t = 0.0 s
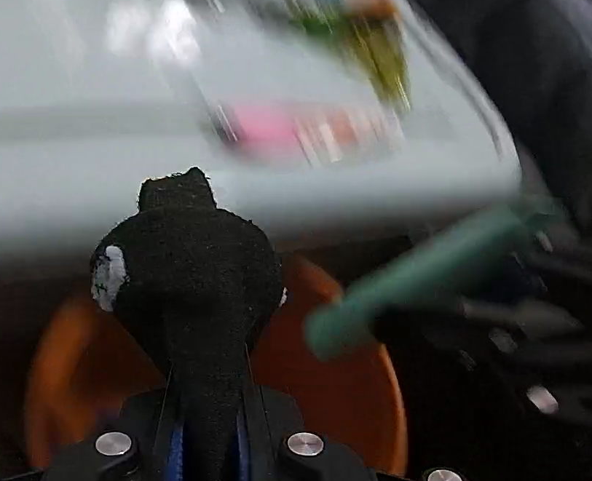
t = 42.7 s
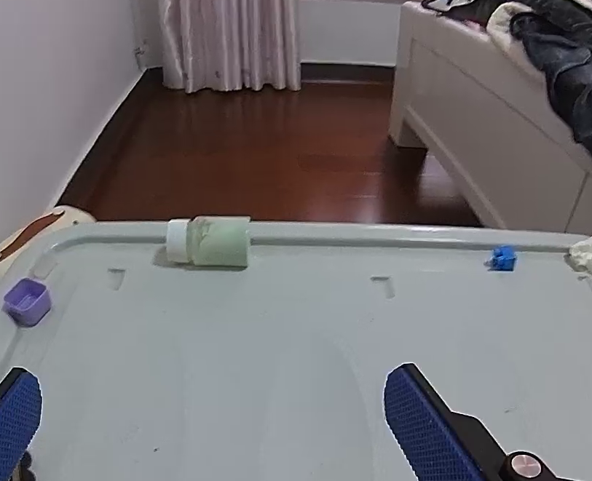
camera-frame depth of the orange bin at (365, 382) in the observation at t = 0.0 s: 0.318 meters
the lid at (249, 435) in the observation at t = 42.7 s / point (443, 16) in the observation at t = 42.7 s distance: 1.100 meters
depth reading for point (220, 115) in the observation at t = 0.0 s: 0.242 meters
